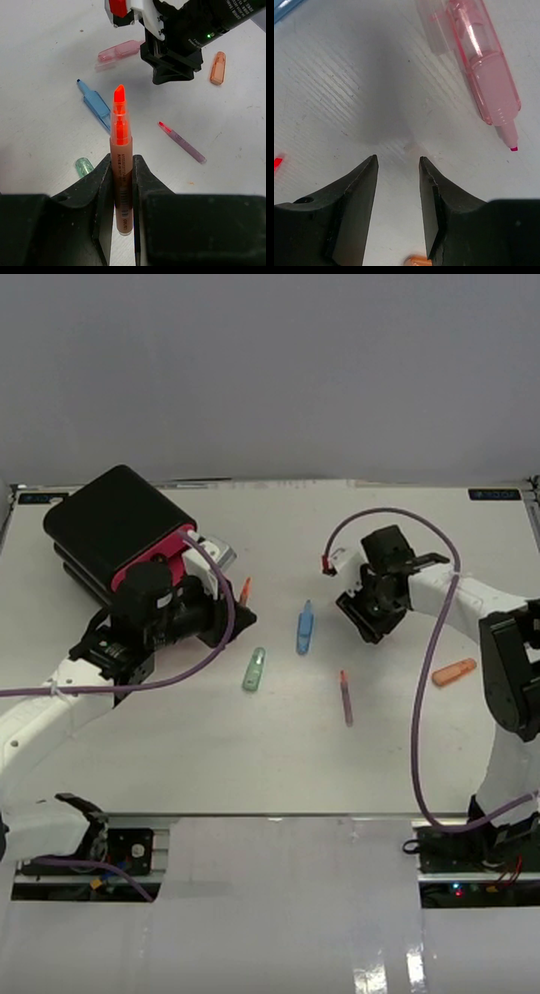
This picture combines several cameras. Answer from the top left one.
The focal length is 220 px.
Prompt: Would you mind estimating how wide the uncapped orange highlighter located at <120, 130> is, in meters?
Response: ~0.010 meters

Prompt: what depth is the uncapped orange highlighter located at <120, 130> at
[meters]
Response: ~0.097 meters

